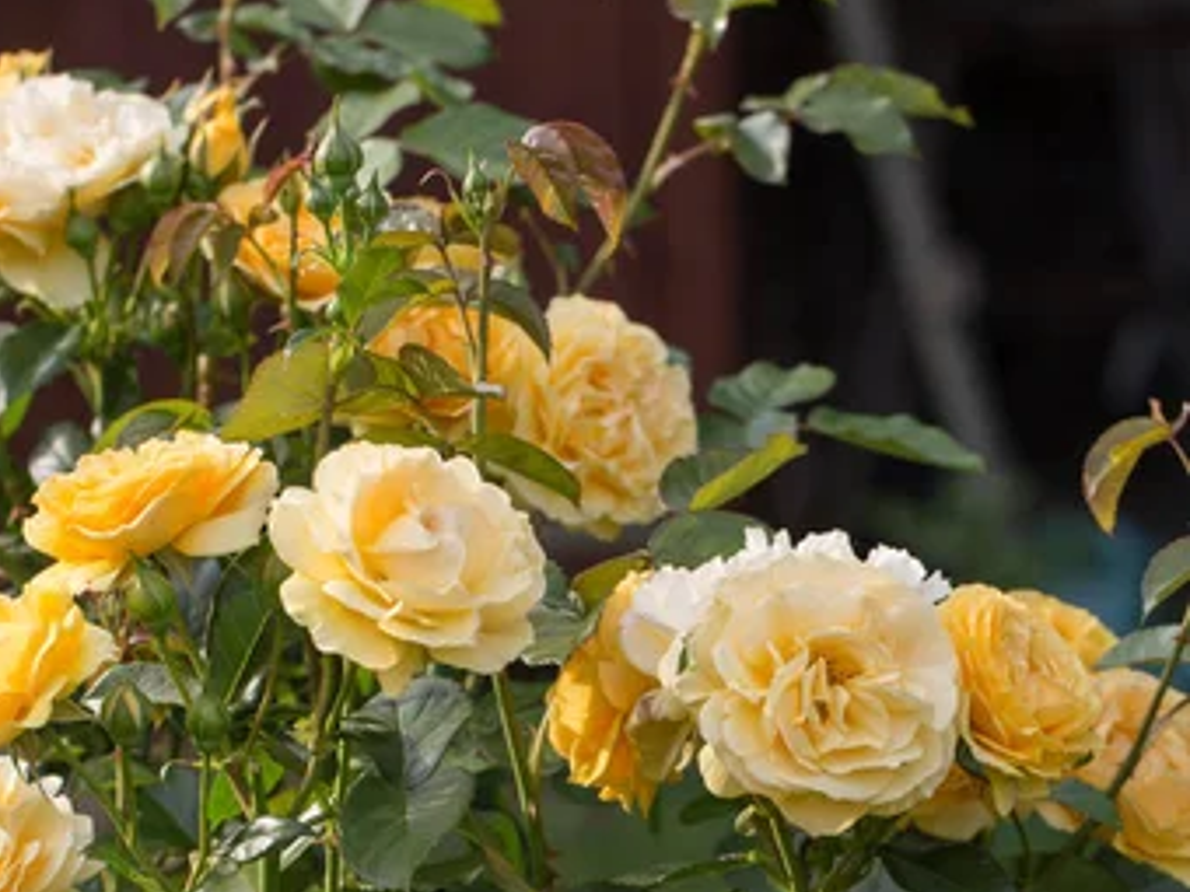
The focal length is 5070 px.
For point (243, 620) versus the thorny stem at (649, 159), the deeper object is the thorny stem at (649, 159).
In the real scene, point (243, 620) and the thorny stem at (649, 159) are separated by 0.33 m, point to point.
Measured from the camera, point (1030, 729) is 1.47 m away.
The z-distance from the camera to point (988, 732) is 1.48 m.
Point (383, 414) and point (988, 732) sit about 0.21 m from each other.
